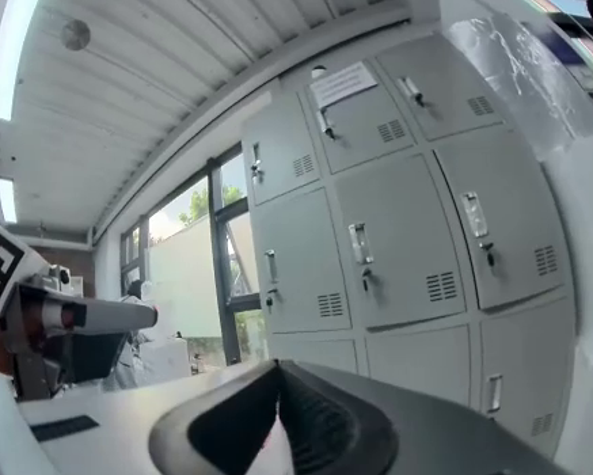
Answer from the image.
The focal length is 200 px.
### Who's closer to the camera, the lockers at pixel (388, 251) or pixel (232, 160)?
lockers at pixel (388, 251)

### Who's closer to the camera, pixel (92, 272) or pixel (120, 177)?
pixel (120, 177)

### Who's closer to the camera, pixel (221, 323) or pixel (357, 291)?
pixel (357, 291)

